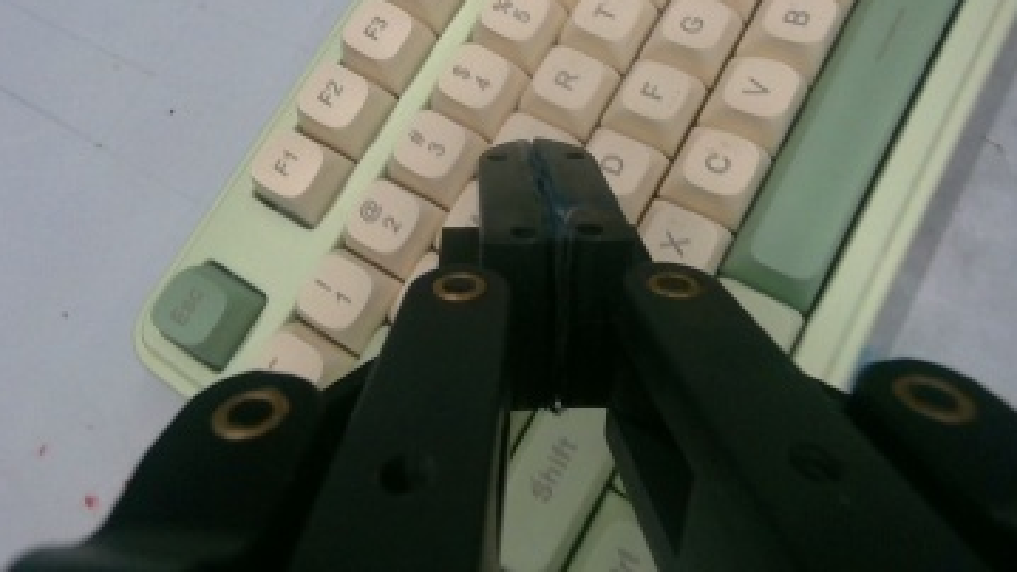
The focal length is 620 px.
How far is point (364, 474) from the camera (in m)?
0.052
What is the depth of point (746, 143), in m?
0.124
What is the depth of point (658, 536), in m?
0.071
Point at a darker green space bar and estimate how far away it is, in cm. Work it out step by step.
Position in the image: (859, 106)
Opposite edges: (826, 63), (907, 104)
Apparent span = sqrt((907 - 826)^2 + (104 - 63)^2) = 91 px
True span: about 1.8 cm
Distance = focal length * true span / apparent span = 620 * 1.8 / 91 = 12.3 cm
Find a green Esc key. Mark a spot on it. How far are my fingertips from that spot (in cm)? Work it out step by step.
Where the fingertips would meet: at (526, 206), depth: about 10.8 cm
Green Esc key: at (199, 310), depth: about 13.2 cm
Ahead = object depth - fingertip depth = 13.2 - 10.8 = 2.4 cm
Right of the fingertips: about -6.9 cm
Down from the fingertips: about 2.1 cm
Total distance = sqrt(ahead^2 + right^2 + down^2) = sqrt(2.4^2 + (-6.9)^2 + 2.1^2) = 7.6 cm
